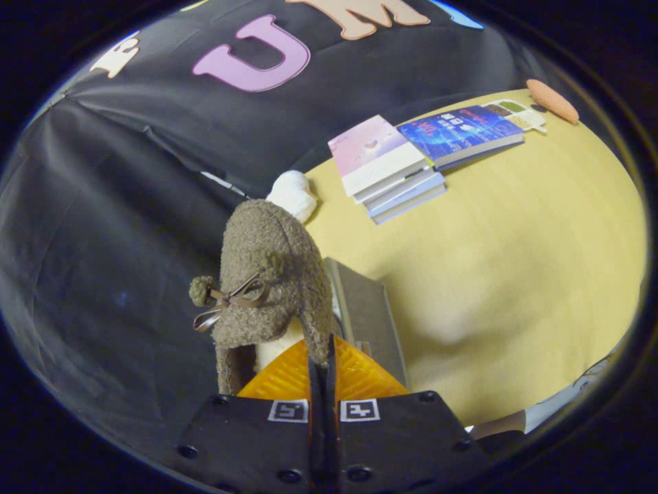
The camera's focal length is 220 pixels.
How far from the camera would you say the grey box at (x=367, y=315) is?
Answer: 25.6cm
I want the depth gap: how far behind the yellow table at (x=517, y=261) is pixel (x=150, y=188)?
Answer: 22.9cm
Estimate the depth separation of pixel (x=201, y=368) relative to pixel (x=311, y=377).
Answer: 32.7cm
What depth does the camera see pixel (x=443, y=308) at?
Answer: 31.0cm
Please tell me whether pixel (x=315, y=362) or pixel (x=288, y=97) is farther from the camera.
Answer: pixel (x=288, y=97)
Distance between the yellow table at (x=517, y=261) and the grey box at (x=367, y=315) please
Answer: 26.3cm
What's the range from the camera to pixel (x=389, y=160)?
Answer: 38.2cm
